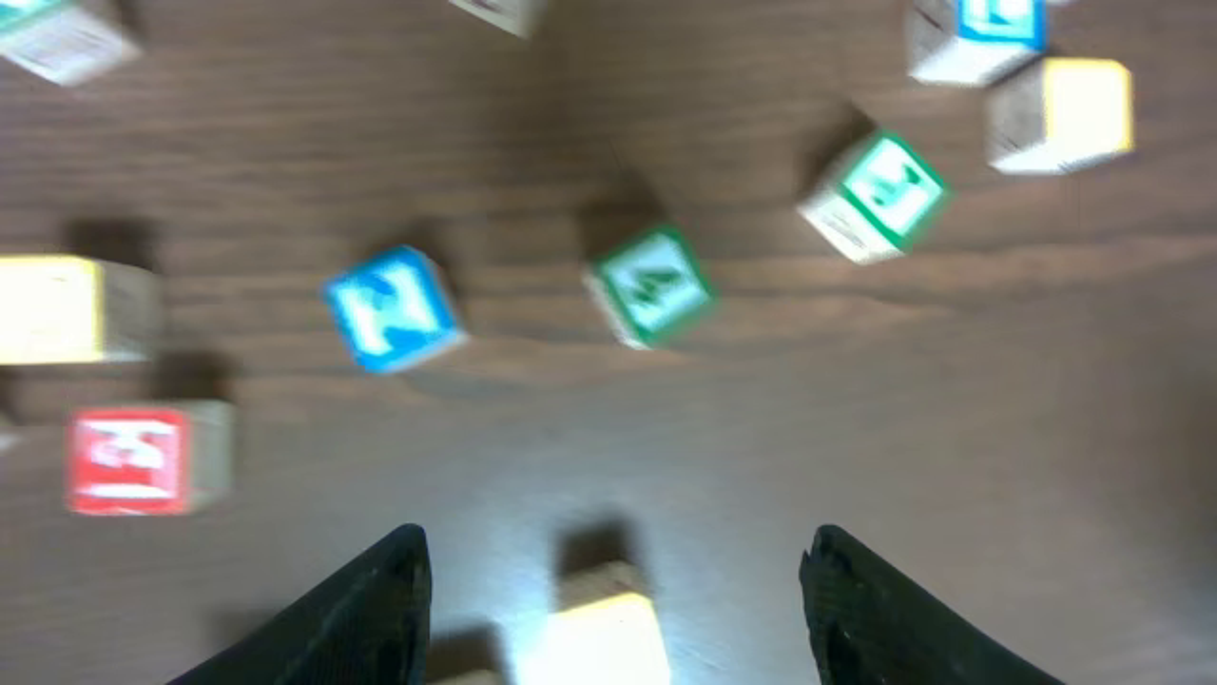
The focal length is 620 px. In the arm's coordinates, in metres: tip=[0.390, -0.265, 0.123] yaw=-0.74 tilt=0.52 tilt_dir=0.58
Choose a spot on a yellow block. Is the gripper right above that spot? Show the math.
Yellow block: pixel (52, 292)
Spot straight below the gripper: (559, 452)
Gap right in the image: about -0.148 m
Gap up in the image: about 0.051 m
Image right, in the arm's axes = (cos(yaw), sin(yaw)) = (cos(-0.74), sin(-0.74)) = (0.738, -0.674)
Image up, in the arm's axes = (-sin(yaw), cos(yaw)) = (0.674, 0.738)
Move = gap right * image right + gap up * image up = -0.148 * (0.738, -0.674) + 0.051 * (0.674, 0.738) = (-0.075, 0.137) m
New position = tip + move = (0.390, -0.265) + (-0.075, 0.137) = (0.315, -0.128) m
Distance to move = sqrt((-0.075)^2 + 0.137^2) = 0.156 m
Lined up (within 0.02 m)? 0.156 >= 0.02, so no
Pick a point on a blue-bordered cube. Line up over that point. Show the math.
Blue-bordered cube: pixel (390, 303)
Spot straight below the gripper: (559, 452)
Gap right in the image: about -0.054 m
Gap up in the image: about 0.050 m
Image right, in the arm's axes = (cos(yaw), sin(yaw)) = (cos(-0.74), sin(-0.74)) = (0.738, -0.674)
Image up, in the arm's axes = (-sin(yaw), cos(yaw)) = (0.674, 0.738)
Move = gap right * image right + gap up * image up = -0.054 * (0.738, -0.674) + 0.050 * (0.674, 0.738) = (-0.006, 0.073) m
New position = tip + move = (0.390, -0.265) + (-0.006, 0.073) = (0.384, -0.192) m
Distance to move = sqrt((-0.006)^2 + 0.073^2) = 0.073 m
Lined up already (within 0.02 m)? 0.073 >= 0.02, so no
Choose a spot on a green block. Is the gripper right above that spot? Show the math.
Green block: pixel (649, 284)
Spot straight below the gripper: (559, 452)
Gap right in the image: about 0.027 m
Gap up in the image: about 0.058 m
Image right, in the arm's axes = (cos(yaw), sin(yaw)) = (cos(-0.74), sin(-0.74)) = (0.738, -0.674)
Image up, in the arm's axes = (-sin(yaw), cos(yaw)) = (0.674, 0.738)
Move = gap right * image right + gap up * image up = 0.027 * (0.738, -0.674) + 0.058 * (0.674, 0.738) = (0.059, 0.025) m
New position = tip + move = (0.390, -0.265) + (0.059, 0.025) = (0.449, -0.240) m
Distance to move = sqrt(0.059^2 + 0.025^2) = 0.064 m
Lined up (within 0.02 m)? 0.064 >= 0.02, so no
